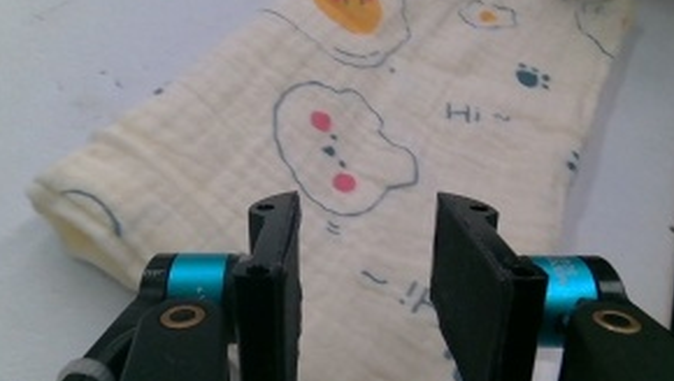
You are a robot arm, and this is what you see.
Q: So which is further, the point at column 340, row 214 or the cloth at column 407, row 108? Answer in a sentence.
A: Given the point at column 340, row 214 and the cloth at column 407, row 108, the farther one from the lens is the cloth at column 407, row 108.
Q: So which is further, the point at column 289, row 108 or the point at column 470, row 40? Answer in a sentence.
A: Given the point at column 289, row 108 and the point at column 470, row 40, the farther one from the lens is the point at column 470, row 40.
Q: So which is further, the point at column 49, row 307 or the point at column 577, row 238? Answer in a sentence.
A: Given the point at column 49, row 307 and the point at column 577, row 238, the farther one from the lens is the point at column 577, row 238.
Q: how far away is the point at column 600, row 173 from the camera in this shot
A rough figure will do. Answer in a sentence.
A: The z-distance from the camera to the point at column 600, row 173 is 21 centimeters.
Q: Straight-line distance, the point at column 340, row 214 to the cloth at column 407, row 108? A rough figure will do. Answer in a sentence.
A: The distance separating the point at column 340, row 214 and the cloth at column 407, row 108 is roughly 6 centimeters.
